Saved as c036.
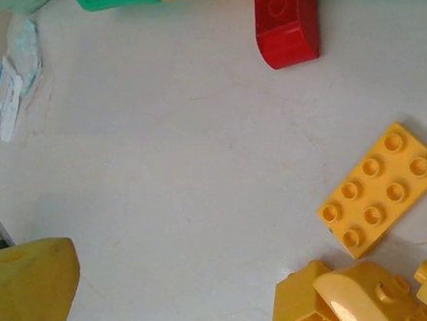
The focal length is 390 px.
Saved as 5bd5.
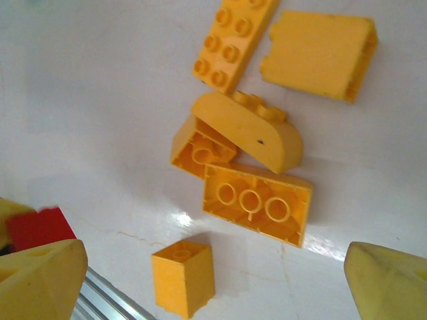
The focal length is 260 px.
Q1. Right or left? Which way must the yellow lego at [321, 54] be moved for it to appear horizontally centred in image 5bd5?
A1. left

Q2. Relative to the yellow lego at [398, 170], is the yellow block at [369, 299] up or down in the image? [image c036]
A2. down

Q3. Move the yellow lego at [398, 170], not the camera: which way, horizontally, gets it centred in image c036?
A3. left

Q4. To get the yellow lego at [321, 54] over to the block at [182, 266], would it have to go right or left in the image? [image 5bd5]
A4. left

